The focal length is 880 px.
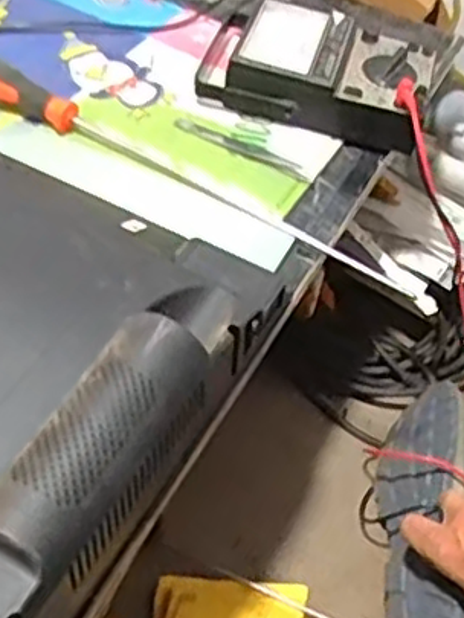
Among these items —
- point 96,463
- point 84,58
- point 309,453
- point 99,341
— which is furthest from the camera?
point 309,453

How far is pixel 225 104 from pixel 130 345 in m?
0.312

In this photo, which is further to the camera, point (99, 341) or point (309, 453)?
point (309, 453)

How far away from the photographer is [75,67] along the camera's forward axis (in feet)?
2.425

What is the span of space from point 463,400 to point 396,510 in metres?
0.128

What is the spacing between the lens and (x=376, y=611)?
2.482 ft

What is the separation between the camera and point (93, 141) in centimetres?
67.6

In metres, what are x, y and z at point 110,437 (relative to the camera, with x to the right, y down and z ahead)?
(-0.058, 0.061, 0.428)

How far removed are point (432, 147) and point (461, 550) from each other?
443 mm

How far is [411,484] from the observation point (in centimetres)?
77.7

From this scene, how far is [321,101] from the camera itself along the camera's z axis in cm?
69.1

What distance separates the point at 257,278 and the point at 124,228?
0.308 ft

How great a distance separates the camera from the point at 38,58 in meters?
0.746

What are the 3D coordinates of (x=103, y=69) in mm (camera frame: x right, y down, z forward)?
(-108, -202, 742)

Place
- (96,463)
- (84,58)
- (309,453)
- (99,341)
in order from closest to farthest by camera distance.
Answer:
(96,463), (99,341), (84,58), (309,453)

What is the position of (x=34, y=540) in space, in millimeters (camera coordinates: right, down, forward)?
(-87, 102, 396)

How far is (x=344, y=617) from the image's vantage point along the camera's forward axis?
75.8cm

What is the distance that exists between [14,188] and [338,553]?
0.440 metres

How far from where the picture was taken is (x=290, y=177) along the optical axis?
0.674 metres

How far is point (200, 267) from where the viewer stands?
55.0cm

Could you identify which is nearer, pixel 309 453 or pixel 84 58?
pixel 84 58

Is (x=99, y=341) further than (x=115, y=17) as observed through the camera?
No

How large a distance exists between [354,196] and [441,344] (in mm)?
296
